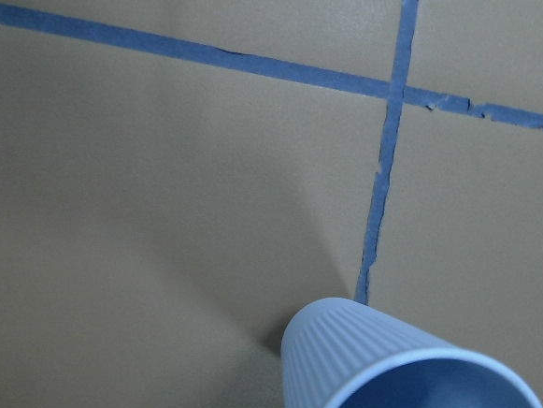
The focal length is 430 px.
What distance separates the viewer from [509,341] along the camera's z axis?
27.9 cm

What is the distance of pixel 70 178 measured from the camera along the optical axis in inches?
8.77

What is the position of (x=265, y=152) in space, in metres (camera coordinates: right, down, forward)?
(-0.003, -0.029, 0.241)

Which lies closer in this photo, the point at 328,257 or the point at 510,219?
the point at 328,257

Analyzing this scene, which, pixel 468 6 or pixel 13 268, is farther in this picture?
pixel 468 6

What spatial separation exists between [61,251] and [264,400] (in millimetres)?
141

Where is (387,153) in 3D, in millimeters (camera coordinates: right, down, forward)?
(67, -30, 255)

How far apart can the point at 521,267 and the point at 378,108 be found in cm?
13.9

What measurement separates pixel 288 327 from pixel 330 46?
6.26 inches

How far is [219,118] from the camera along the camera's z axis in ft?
0.771

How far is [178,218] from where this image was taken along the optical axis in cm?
23.4

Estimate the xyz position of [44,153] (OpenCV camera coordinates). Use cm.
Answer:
(-11.5, -2.5, 22.0)

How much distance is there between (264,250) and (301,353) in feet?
0.200

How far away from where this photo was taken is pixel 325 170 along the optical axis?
24.8 cm

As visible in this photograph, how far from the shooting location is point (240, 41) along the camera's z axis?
23.5 cm

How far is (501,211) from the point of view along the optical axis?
271mm

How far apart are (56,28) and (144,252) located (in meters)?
0.121

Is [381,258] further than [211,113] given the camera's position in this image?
Yes

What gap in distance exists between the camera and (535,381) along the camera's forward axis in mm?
284

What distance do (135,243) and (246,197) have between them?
0.210ft

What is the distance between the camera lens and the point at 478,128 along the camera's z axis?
26.5 cm
